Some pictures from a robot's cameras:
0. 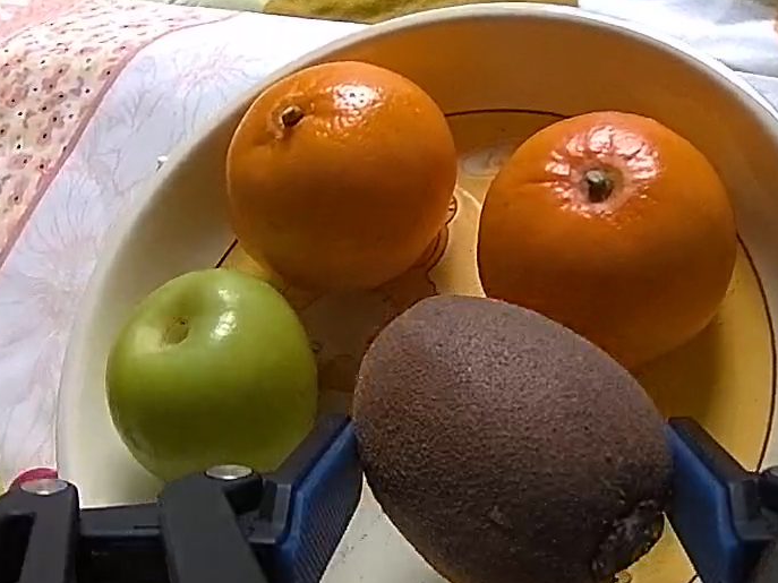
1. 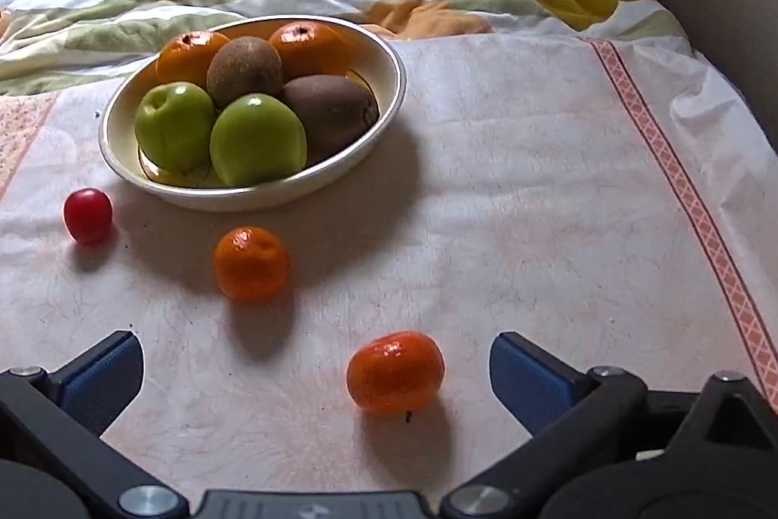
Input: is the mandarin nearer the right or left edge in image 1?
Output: left
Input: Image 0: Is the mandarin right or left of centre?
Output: right
